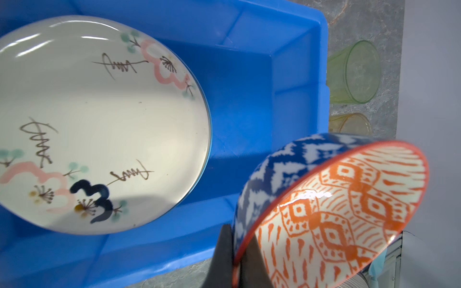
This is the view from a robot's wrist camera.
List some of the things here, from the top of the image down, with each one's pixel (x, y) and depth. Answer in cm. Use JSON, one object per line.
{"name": "blue plastic bin", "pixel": [259, 66], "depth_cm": 26.7}
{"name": "green cup", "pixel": [353, 73], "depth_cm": 23.0}
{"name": "white floral plate", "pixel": [104, 129], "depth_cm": 17.4}

